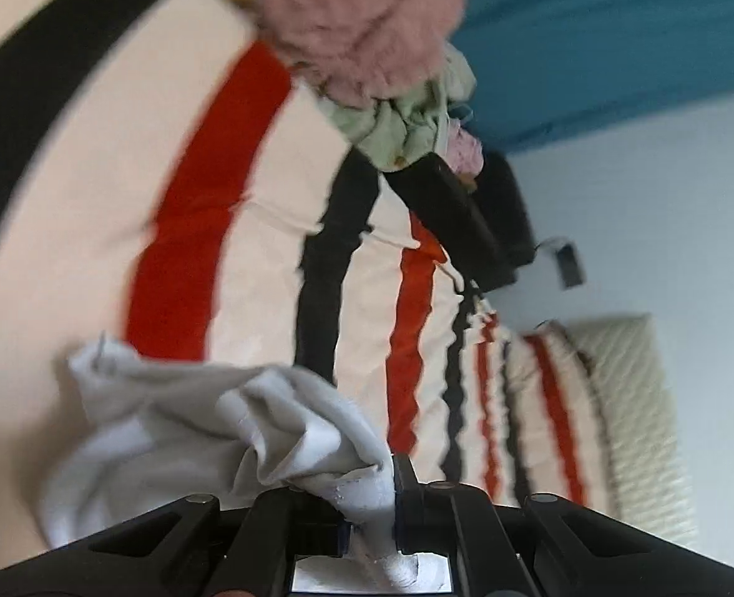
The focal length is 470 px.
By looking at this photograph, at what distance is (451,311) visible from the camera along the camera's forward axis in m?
0.806

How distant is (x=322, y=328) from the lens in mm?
512

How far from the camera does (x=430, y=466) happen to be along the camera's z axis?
2.029 ft

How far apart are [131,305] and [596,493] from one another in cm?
114.5

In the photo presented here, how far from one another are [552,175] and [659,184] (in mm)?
489

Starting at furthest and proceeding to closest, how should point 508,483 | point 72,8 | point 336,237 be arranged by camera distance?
point 508,483
point 336,237
point 72,8

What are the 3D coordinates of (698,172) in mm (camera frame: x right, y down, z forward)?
(1339, -559, 1496)

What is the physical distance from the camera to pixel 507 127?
6.032ft

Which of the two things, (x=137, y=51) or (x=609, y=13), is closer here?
(x=137, y=51)

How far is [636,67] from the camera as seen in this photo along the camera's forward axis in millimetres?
1478

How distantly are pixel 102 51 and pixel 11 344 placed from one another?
10.16 inches

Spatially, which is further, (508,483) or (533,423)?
(533,423)

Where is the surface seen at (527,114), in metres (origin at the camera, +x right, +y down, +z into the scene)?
(0.663, -0.789, 1.773)

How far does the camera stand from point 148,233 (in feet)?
1.053

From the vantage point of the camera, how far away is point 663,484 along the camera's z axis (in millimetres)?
1039

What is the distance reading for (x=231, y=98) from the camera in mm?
446

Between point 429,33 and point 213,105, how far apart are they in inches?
30.99

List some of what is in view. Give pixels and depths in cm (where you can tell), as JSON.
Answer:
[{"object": "striped blanket", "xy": [56, 183], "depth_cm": 25.1}, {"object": "white garment", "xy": [218, 426]}]
